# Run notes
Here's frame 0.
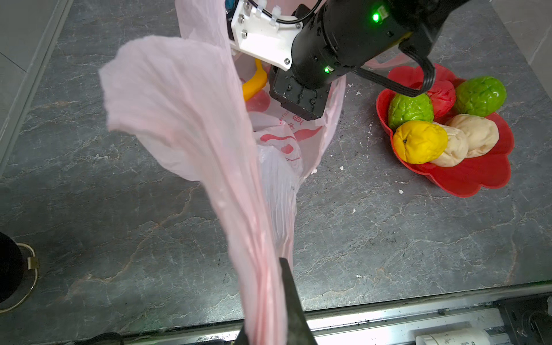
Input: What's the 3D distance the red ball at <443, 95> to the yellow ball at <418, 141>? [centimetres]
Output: I get 12.6 centimeters.
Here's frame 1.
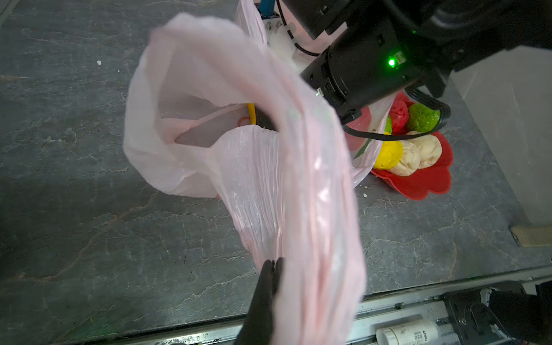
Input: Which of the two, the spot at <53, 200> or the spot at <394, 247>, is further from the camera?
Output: The spot at <394, 247> is the farther one.
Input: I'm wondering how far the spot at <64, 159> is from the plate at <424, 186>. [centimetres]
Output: roughly 59.7 centimeters
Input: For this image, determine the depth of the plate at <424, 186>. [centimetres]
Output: Its depth is about 37.5 centimeters.
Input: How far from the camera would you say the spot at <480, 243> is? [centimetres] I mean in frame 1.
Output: I'd estimate 40.8 centimeters.
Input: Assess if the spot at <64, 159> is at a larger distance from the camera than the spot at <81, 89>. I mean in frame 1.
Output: No.
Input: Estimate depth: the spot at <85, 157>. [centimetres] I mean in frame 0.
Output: That's 31.0 centimeters.
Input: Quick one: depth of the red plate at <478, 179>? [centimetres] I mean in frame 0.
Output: Estimated at 32.3 centimeters.
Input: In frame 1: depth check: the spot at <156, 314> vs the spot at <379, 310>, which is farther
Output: the spot at <379, 310>
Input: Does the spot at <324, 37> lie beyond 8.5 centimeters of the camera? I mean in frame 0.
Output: Yes.
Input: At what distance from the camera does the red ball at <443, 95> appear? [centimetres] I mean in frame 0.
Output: It's about 34.6 centimeters away.
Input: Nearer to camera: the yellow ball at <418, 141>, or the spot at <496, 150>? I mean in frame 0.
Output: The yellow ball at <418, 141> sits closer.
